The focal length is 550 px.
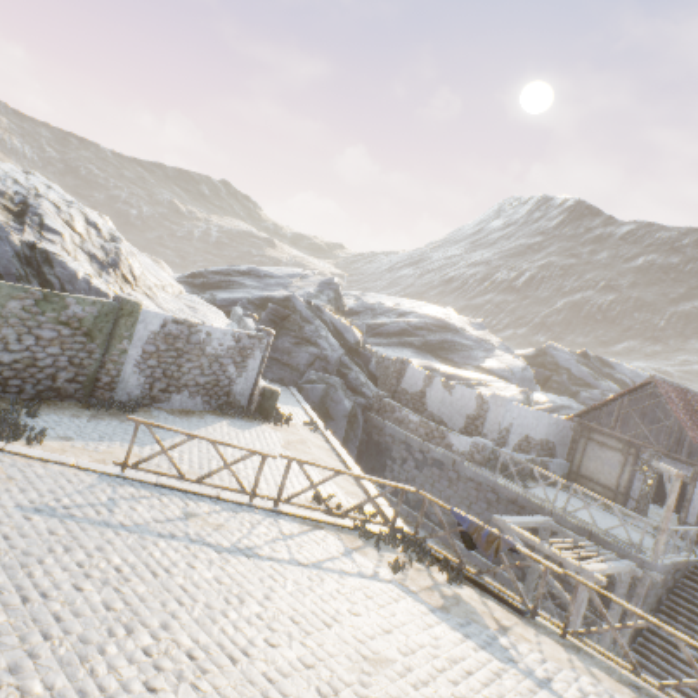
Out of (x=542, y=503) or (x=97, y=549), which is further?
(x=542, y=503)

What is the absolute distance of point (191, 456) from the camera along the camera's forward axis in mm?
14589

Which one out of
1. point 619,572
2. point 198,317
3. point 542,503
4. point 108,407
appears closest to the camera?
point 108,407

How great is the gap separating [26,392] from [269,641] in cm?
1002

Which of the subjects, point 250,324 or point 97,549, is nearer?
point 97,549

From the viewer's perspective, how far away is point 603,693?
1048cm

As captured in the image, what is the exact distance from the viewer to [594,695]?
10.3 m

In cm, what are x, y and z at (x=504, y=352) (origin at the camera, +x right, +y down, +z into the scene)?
(1160, 1, 4338)

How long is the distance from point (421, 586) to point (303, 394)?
1689cm

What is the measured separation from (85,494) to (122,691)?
16.0 ft

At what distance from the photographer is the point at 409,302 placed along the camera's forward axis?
46.7 metres

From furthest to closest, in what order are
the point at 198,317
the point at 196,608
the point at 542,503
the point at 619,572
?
the point at 198,317 → the point at 542,503 → the point at 619,572 → the point at 196,608

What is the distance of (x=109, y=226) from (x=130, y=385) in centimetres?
1361

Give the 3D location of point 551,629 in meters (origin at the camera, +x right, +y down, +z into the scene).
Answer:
(3.93, 5.45, 12.17)

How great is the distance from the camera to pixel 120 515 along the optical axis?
10397mm

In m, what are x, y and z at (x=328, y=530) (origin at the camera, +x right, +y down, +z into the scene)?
(-0.53, 3.98, 13.04)

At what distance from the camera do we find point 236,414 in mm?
19728

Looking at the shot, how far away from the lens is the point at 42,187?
2482 cm

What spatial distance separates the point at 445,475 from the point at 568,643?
1391 centimetres

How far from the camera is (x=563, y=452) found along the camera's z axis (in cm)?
2857

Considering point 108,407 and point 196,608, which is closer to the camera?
point 196,608

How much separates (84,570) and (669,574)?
19734 mm

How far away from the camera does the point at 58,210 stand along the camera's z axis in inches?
900
